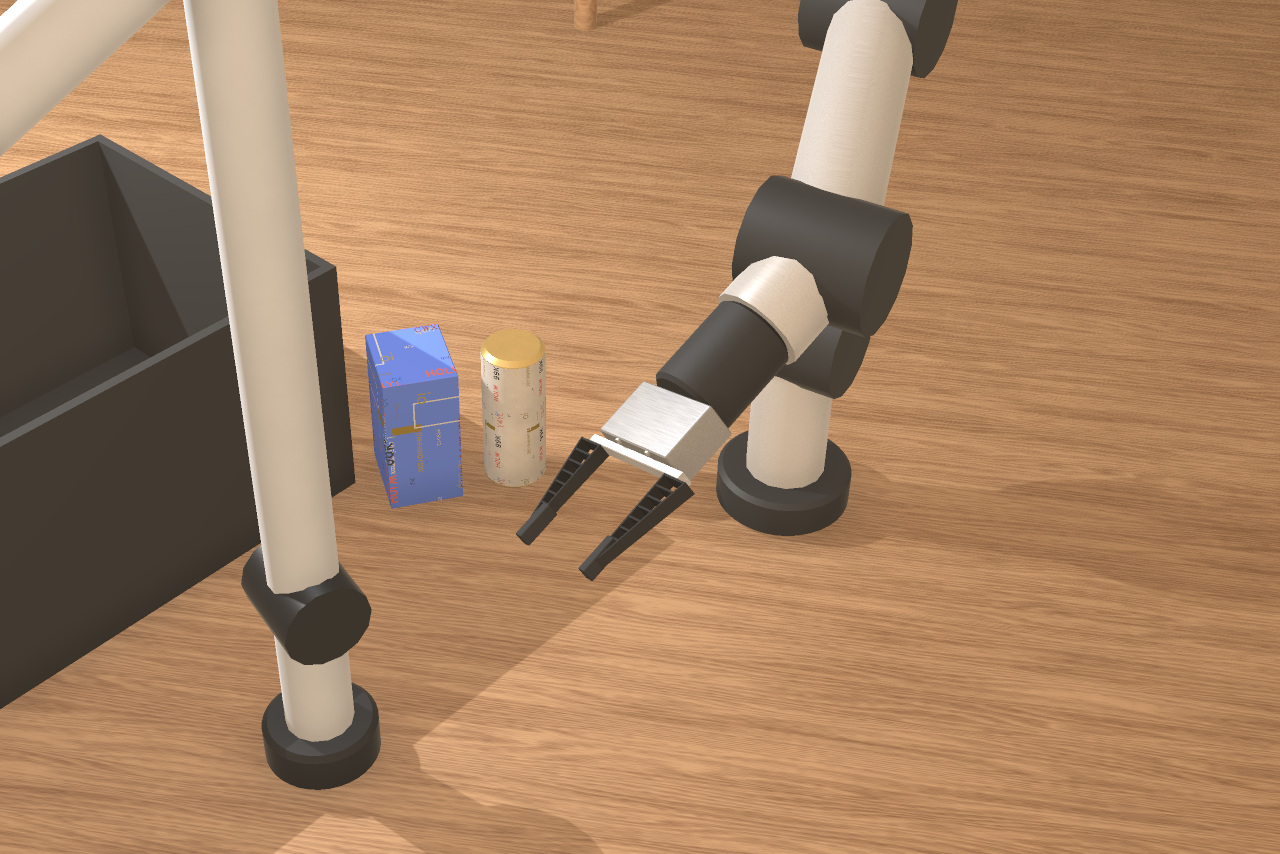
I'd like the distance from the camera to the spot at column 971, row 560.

Approximately 1.49 m.

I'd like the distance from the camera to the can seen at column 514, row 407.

Approximately 1.49 m.

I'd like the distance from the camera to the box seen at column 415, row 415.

Approximately 1.47 m.

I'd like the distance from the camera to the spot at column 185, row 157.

Approximately 1.96 m.

